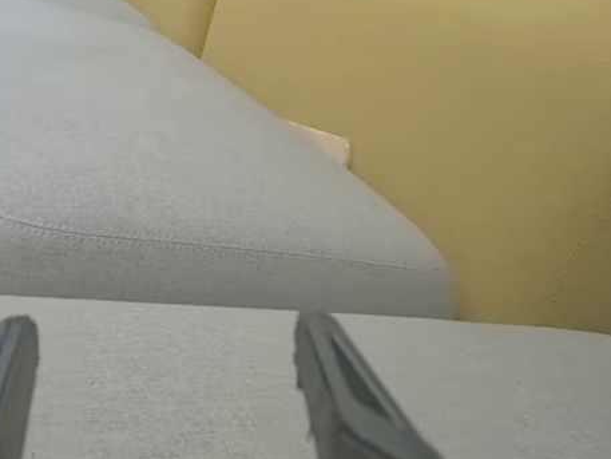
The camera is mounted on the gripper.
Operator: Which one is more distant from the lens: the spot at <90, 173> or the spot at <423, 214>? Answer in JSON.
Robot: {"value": "spot at <423, 214>"}
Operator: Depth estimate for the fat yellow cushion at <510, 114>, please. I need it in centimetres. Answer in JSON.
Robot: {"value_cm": 81.1}
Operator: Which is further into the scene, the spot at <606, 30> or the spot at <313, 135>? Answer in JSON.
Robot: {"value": "spot at <313, 135>"}
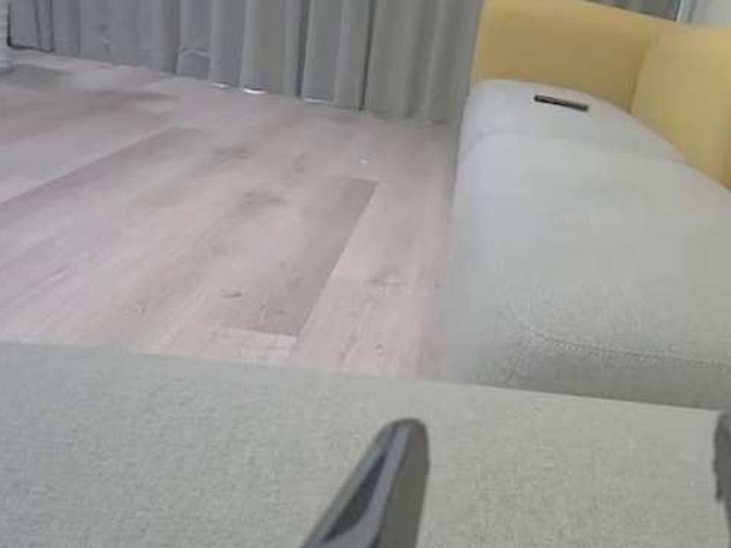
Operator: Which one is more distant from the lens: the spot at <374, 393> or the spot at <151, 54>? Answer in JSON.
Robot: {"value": "spot at <151, 54>"}
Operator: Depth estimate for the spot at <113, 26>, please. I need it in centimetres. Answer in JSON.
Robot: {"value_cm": 391.6}
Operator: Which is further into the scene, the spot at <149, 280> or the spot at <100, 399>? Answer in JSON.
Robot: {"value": "spot at <149, 280>"}
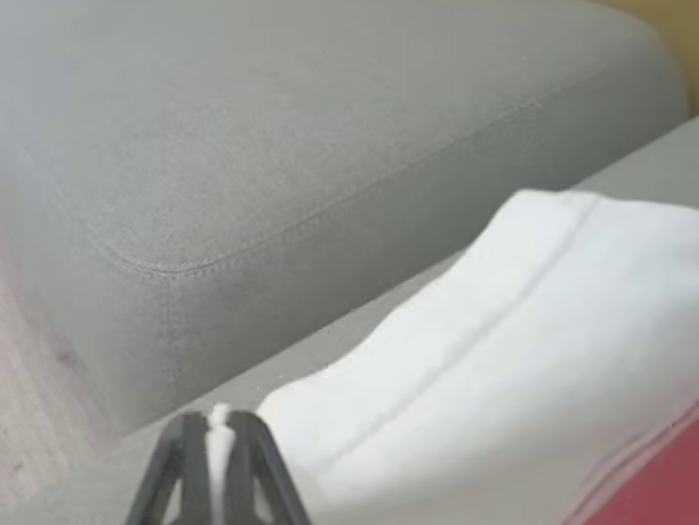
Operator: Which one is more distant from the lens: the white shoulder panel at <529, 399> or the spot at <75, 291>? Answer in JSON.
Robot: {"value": "spot at <75, 291>"}
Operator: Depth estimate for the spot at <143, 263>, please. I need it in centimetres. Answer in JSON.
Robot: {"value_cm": 50.2}
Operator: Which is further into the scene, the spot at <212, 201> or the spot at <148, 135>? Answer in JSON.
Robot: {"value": "spot at <148, 135>"}
